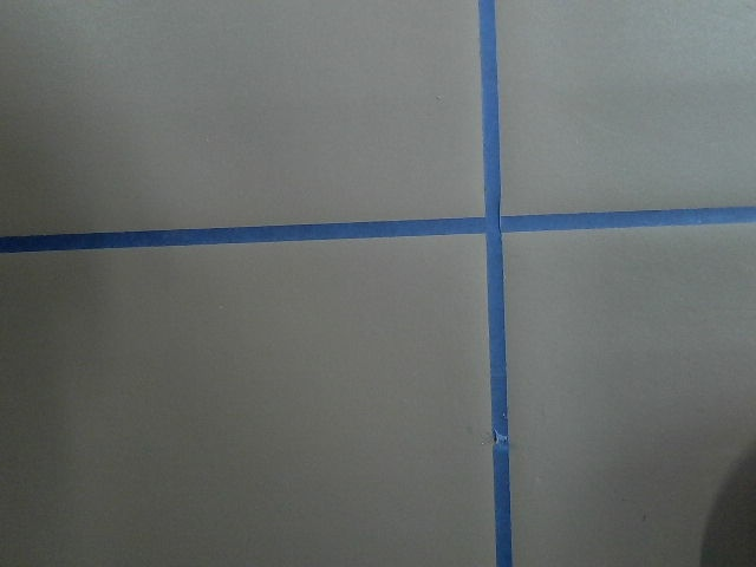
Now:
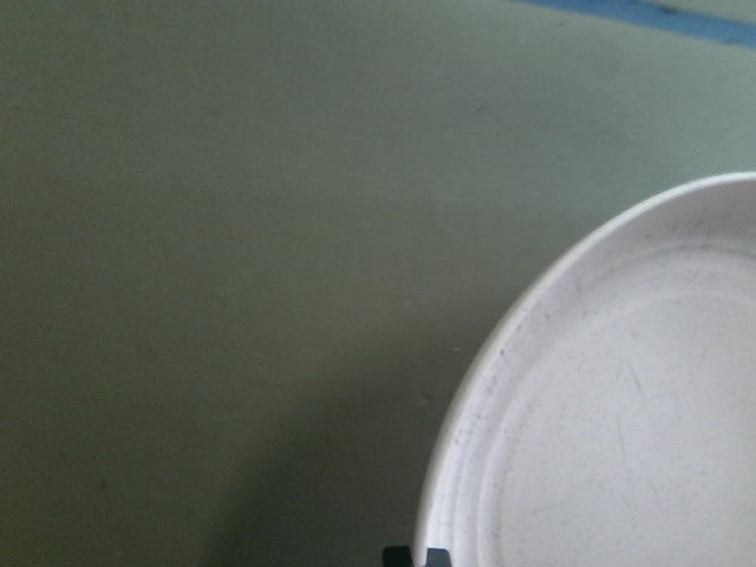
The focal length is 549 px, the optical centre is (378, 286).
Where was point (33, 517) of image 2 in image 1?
[604, 537]
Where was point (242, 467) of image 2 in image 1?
[716, 511]
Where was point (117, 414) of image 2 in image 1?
[646, 479]
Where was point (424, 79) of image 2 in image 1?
out of view
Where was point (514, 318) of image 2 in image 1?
out of view
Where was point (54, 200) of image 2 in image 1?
[613, 365]
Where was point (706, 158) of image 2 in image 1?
out of view
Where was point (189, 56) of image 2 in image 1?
[678, 281]
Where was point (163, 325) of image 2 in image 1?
[669, 428]
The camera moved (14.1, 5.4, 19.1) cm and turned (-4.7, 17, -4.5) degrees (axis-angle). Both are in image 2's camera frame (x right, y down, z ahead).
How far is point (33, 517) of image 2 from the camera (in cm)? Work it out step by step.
Match in image 1: (604, 537)
Lens distortion: small
With the camera's turn undone = (604, 537) rotated by (4.7, -17, 4.5) degrees = (409, 479)
Disparity in x = 409 - 33 = 376 px
Pixels from centre = 409 - 378 = 31 px
Depth = (focal length * move right - pixels from centre * move ahead) / disparity = (549 * 14.1 - 31 * 19.1) / 376 = (7740.9 - 592.1) / 376 = 7148.8 / 376 = 19.0 cm
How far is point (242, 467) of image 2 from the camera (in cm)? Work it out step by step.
Match in image 1: (716, 511)
Lens distortion: small
With the camera's turn undone = (716, 511) rotated by (4.7, -17, 4.5) degrees = (502, 454)
Disparity in x = 502 - 242 = 260 px
Pixels from centre = 502 - 378 = 124 px
Depth = (focal length * move right - pixels from centre * move ahead) / disparity = (549 * 14.1 - 124 * 19.1) / 260 = (7740.9 - 2368.4) / 260 = 5372.5 / 260 = 20.7 cm
